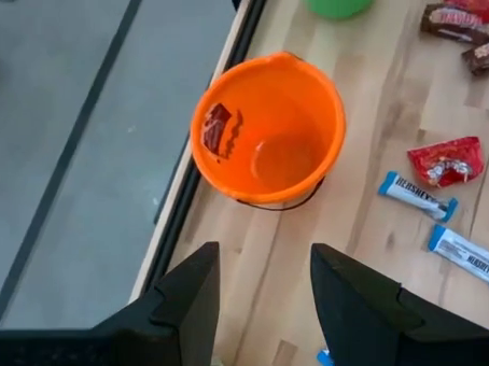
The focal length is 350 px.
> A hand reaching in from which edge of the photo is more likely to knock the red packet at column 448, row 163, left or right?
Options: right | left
right
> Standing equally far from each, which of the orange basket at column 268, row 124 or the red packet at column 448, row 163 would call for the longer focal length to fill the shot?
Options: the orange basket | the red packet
the red packet
